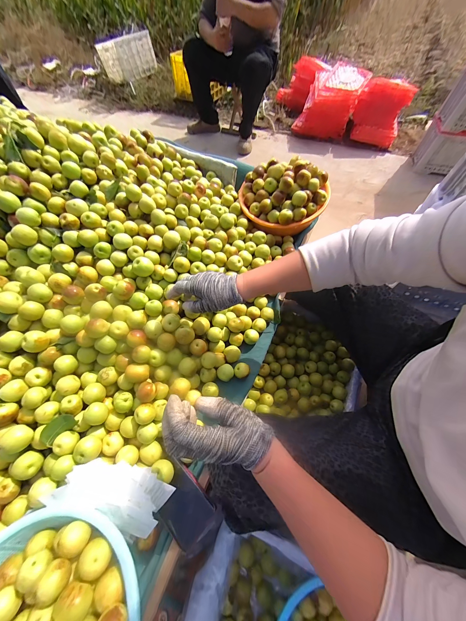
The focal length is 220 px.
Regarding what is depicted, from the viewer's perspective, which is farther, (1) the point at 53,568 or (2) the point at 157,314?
(2) the point at 157,314

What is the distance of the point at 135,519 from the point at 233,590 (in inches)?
16.97

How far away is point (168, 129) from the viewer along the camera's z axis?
2208mm

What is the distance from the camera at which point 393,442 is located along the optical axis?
1.226 feet

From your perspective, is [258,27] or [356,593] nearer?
[356,593]

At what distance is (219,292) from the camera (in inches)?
14.38

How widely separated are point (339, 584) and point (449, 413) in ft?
0.679

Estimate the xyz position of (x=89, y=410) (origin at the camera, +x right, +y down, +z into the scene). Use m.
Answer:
(-0.254, 0.178, 0.377)

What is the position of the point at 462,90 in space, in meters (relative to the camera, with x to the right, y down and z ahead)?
(1.336, -1.281, 1.296)

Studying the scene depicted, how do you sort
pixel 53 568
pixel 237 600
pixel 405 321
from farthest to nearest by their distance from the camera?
pixel 237 600 > pixel 405 321 > pixel 53 568

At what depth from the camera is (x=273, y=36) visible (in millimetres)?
1429

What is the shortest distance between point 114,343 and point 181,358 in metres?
0.134

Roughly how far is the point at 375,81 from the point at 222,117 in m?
1.330

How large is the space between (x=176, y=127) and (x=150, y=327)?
8.541 ft

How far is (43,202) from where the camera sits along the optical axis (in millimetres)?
467

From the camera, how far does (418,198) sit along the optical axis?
138.2 cm

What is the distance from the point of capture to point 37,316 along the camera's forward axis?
40.8cm

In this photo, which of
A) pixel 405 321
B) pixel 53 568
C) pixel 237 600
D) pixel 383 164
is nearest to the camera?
pixel 53 568

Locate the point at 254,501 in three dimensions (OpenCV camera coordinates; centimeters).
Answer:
(2.9, 26.7, 30.0)

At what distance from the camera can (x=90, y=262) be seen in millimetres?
476

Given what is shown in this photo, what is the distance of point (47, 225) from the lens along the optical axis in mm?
461

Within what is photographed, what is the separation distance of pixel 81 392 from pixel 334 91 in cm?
250.7

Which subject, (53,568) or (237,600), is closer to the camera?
(53,568)
